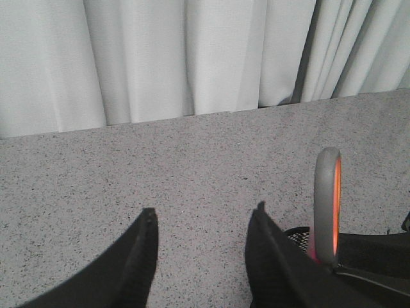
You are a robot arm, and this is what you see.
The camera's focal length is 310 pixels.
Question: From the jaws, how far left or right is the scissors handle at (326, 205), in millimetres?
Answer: Roughly 52 mm to the right for the scissors handle at (326, 205).

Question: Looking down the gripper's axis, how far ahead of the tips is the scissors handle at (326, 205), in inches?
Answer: Looks like 0.8 in.

